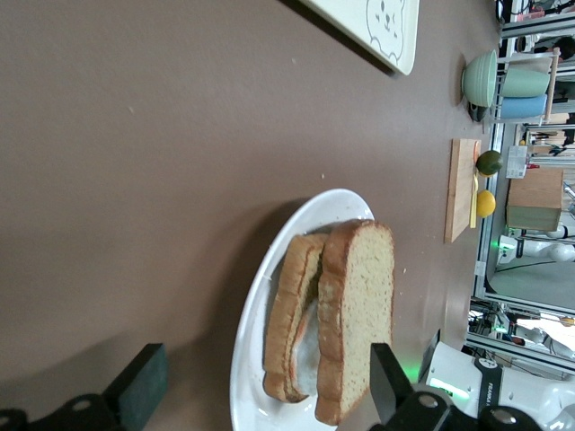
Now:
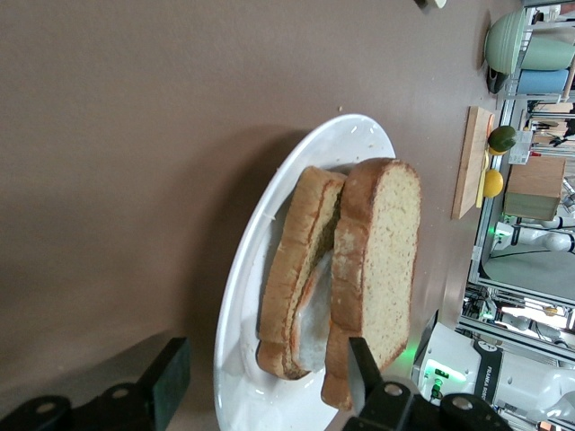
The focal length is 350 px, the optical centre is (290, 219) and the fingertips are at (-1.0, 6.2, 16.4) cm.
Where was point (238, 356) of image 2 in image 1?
[248, 385]
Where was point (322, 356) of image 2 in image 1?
[315, 382]
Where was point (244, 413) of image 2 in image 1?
out of view
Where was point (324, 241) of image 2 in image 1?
[312, 289]
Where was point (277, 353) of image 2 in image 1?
[279, 381]
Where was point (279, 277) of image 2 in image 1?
[278, 321]
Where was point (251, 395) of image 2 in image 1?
[258, 416]
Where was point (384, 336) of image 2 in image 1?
[366, 363]
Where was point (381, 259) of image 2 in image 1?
[358, 302]
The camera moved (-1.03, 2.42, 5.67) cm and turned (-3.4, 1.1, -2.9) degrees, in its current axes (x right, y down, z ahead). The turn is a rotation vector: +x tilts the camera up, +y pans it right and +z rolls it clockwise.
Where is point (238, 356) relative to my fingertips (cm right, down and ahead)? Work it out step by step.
In image 1: (248, 385)
Lens distortion: small
Without the rotation = (248, 385) rotated by (3.4, -1.1, 2.9) degrees = (235, 358)
Parallax in x = 235 - 238 = -3 px, too small to triangulate
Depth by eye ≈ 15.5 cm
Right of the camera = (x - centre x) · depth / focal length = (238 - 290) · 15.5 / 350 = -2.3 cm
Down from the camera = (y - centre y) · depth / focal length = (356 - 219) · 15.5 / 350 = 6.1 cm
From the fingertips = (right, down, depth) - fingertips = (-2.3, 6.1, 15.5) - (-1.0, 6.2, 16.4) = (-1.3, -0.1, -0.9) cm
Between the fingers? yes
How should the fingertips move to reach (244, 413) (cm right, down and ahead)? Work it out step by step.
In image 1: out of view, so can't triangulate
Depth by eye ≈ 17.4 cm
Right of the camera ≈ -2.3 cm
Down from the camera ≈ 9.8 cm
From the fingertips = (right, down, depth) - fingertips = (-2.3, 9.8, 17.4) - (-1.0, 6.2, 16.4) = (-1.3, 3.6, 1.0) cm
Between the fingers? no
